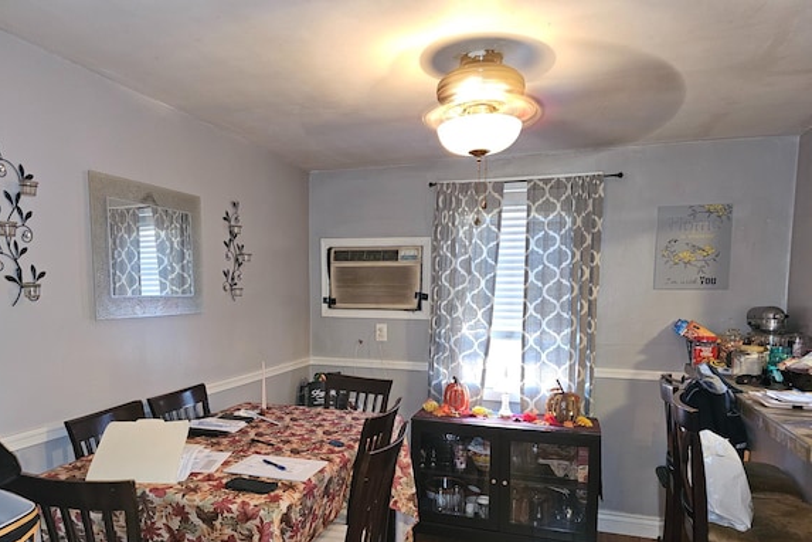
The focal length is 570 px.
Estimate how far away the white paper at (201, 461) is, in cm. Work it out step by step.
Edges: (182, 456), (229, 456)
True span ≈ 16.9 cm
Span in pixels = 229 - 182 = 47 px
Depth = focal length * true span / span in pixels = 570 * 16.9 / 47 = 205.0 cm
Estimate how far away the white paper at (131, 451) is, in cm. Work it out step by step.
Edges: (96, 450), (184, 453)
True span ≈ 29.1 cm
Span in pixels = sqrt((184 - 96)^2 + (453 - 450)^2) = 88 px
Depth = focal length * true span / span in pixels = 570 * 29.1 / 88 = 188.5 cm
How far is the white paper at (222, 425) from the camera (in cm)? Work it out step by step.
Edges: (189, 422), (244, 427)
True span ≈ 24.5 cm
Span in pixels = sqrt((244 - 189)^2 + (427 - 422)^2) = 55 px
Depth = focal length * true span / span in pixels = 570 * 24.5 / 55 = 253.9 cm
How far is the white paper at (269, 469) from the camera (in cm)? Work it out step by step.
Edges: (225, 471), (326, 462)
True span ≈ 35.2 cm
Span in pixels = sqrt((326 - 225)^2 + (471 - 462)^2) = 101 px
Depth = focal length * true span / span in pixels = 570 * 35.2 / 101 = 198.7 cm
